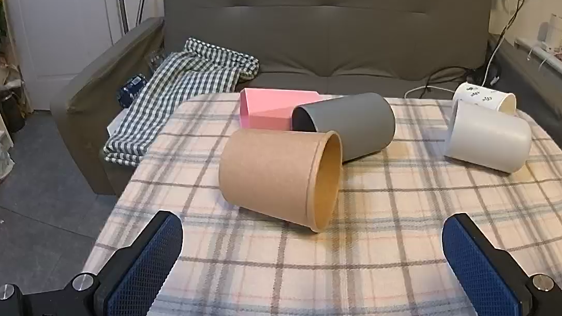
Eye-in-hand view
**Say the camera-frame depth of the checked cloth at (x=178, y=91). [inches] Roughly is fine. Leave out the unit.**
32

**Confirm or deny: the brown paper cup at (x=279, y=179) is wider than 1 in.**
yes

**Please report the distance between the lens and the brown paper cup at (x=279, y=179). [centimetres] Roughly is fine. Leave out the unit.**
24

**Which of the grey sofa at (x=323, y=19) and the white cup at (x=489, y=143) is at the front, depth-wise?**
white cup

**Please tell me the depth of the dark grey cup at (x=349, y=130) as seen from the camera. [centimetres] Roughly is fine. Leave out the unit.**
32

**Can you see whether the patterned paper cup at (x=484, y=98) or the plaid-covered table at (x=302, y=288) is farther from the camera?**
patterned paper cup

